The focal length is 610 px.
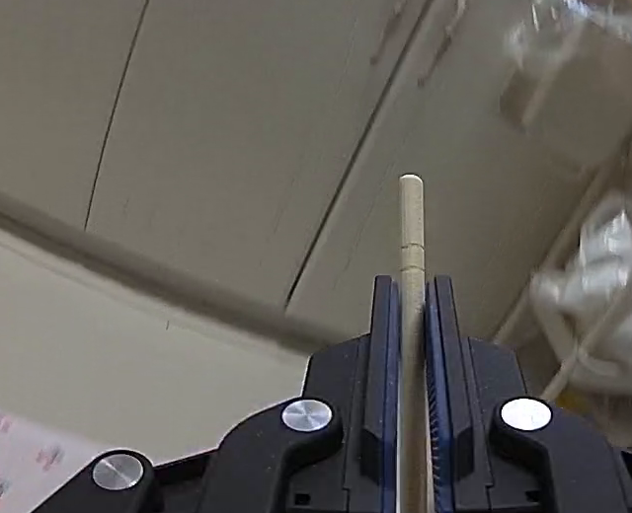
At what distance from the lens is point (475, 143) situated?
86.5 cm

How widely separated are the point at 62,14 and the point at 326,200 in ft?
1.651

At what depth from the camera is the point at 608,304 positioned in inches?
29.10

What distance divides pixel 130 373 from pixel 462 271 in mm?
563

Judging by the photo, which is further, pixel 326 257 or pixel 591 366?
pixel 326 257

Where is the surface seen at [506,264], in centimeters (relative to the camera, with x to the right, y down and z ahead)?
(31.1, 1.9, 97.1)

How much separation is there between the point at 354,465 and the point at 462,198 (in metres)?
0.875

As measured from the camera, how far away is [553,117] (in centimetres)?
73.1

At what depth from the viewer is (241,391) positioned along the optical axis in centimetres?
98.7

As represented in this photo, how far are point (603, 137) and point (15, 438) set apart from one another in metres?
0.747

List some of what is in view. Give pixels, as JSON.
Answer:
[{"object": "pale wooden chopstick", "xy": [412, 231]}]

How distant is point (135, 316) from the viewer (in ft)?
3.362

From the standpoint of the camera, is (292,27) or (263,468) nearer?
(263,468)

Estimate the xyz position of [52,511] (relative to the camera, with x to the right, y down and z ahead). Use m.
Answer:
(-0.033, 0.033, 0.067)

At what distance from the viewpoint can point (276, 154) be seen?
91.1cm

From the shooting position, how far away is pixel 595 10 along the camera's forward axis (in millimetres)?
690

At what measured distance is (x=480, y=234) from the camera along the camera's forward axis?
94.7cm
